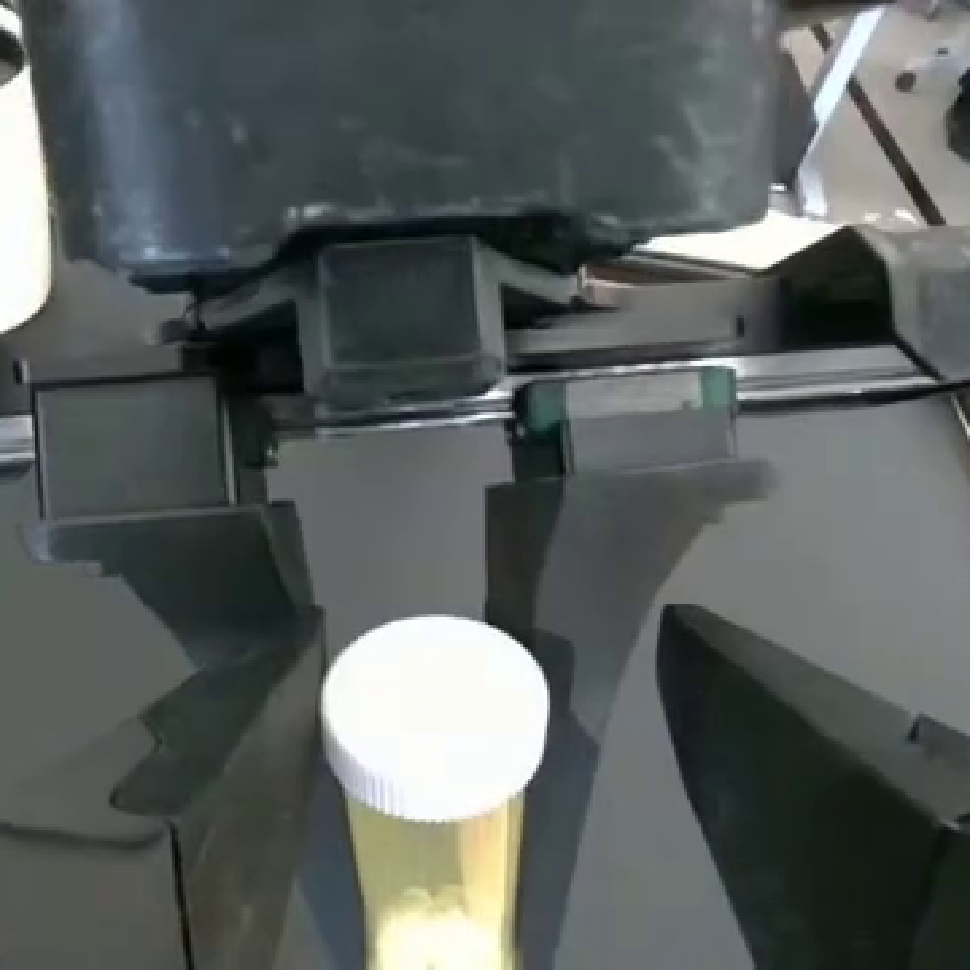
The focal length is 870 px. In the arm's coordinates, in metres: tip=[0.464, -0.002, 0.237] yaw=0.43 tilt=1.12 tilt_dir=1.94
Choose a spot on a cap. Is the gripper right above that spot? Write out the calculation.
Cap: pixel (435, 707)
Going straight down, the gripper lands at: (488, 637)
Error right in the picture ≈ -0.007 m
Error up in the picture ≈ -0.011 m
Picture right, in the arm's axes = (cos(yaw), sin(yaw)) = (cos(0.43), sin(0.43)) = (0.909, 0.417)
Picture up, in the arm's axes = (-sin(yaw), cos(yaw)) = (-0.417, 0.909)
Move = error right × picture right + error up × picture up = -0.007 × (0.909, 0.417) + (-0.011) × (-0.417, 0.909) = (-0.002, -0.013) m
Goal = tip + move = (0.464, -0.002) + (-0.002, -0.013) = (0.462, -0.015) m
Distance to move = √((-0.002)² + (-0.013)²) = 0.013 m
Lined up (within 0.02 m)? 0.013 < 0.02, so yes
